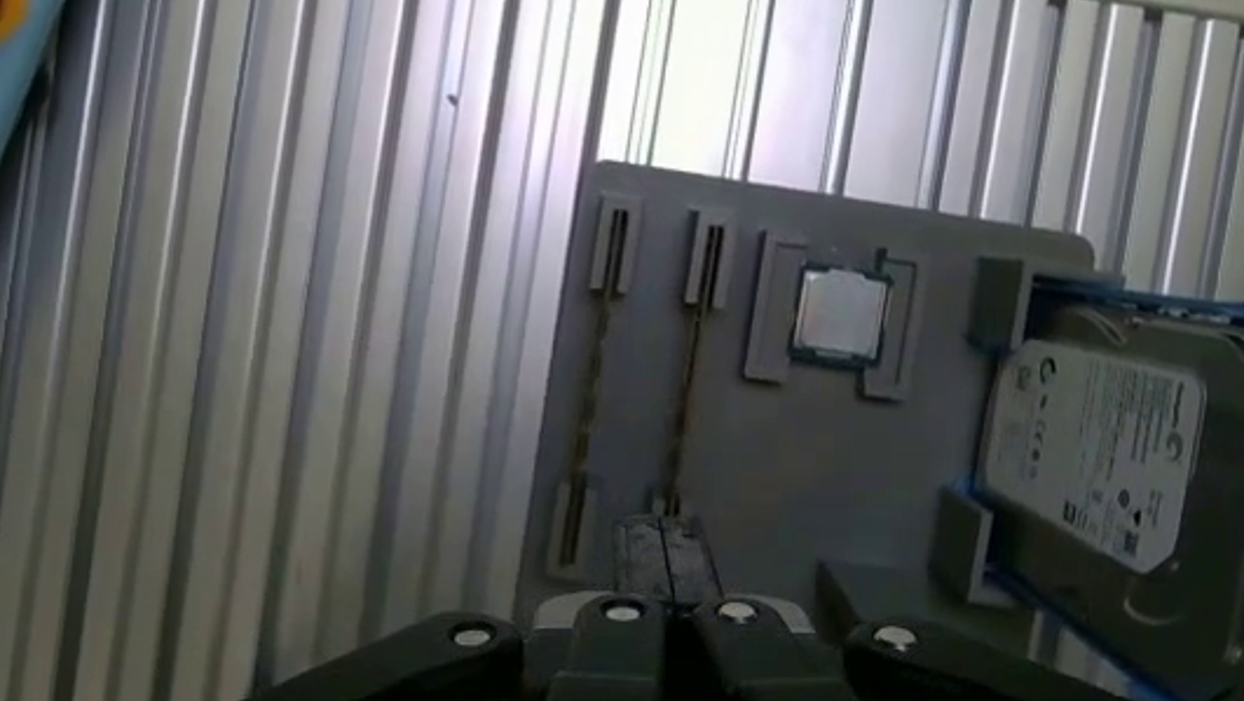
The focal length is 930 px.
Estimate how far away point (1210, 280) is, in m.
0.373
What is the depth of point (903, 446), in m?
0.367
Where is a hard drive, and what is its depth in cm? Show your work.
Location: (1160, 521)
Edge pixels: (1126, 666), (1190, 313)
Span in the image = √((1190 − 1126)² + (666 − 313)²) = 359 px
Actual span ≈ 10.2 cm
Distance from the camera = focal length × actual span / span in the image = 930 × 10.2 / 359 = 26.4 cm
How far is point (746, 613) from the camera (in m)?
0.115
